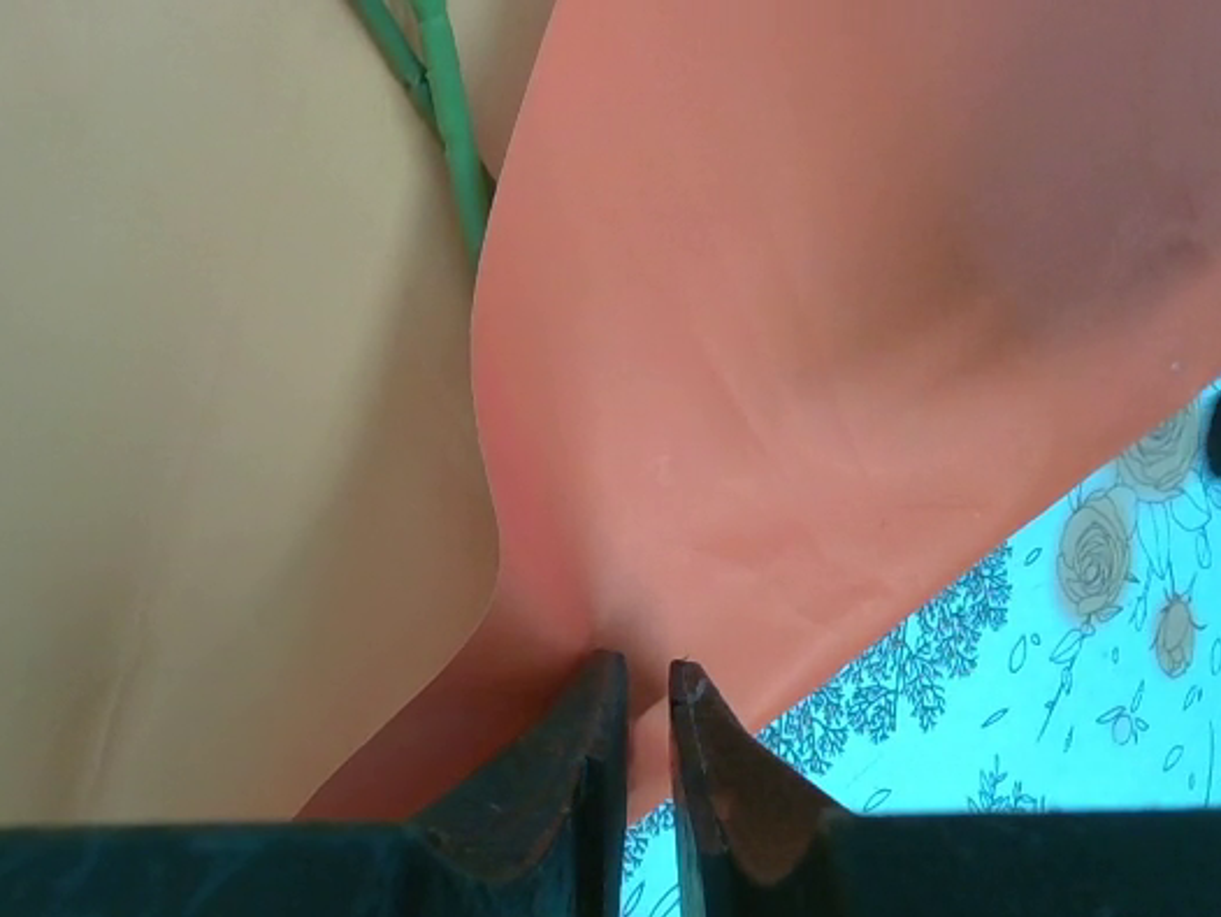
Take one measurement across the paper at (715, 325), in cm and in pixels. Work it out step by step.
Actual size ~ 12.0 cm
Opposite edges: (532, 86), (925, 598)
Apparent size = sqrt((925 - 532)**2 + (598 - 86)**2) = 645 px
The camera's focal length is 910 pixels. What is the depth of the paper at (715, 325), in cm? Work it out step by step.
Distance from the camera = focal length * actual size / apparent size = 910 * 12.0 / 645 = 16.9 cm
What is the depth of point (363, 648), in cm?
13.5
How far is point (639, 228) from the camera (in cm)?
14.9
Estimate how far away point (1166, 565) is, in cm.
22.8
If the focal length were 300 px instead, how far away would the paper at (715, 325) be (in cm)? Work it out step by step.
Distance from the camera = focal length * actual size / apparent size = 300 * 12.0 / 645 = 5.6 cm
